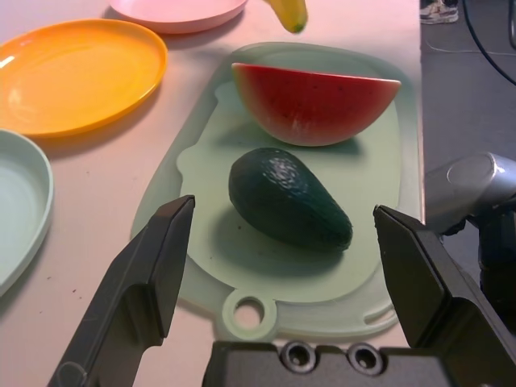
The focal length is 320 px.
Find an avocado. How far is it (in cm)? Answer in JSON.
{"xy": [276, 193], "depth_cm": 17.6}
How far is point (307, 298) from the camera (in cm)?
19.0
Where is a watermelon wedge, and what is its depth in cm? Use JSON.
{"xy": [303, 108], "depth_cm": 23.7}
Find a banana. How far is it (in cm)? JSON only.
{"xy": [291, 12], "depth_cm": 29.9}
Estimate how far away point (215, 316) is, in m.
0.19
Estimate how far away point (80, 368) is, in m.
0.06
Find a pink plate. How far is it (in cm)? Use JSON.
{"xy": [174, 19], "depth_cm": 40.4}
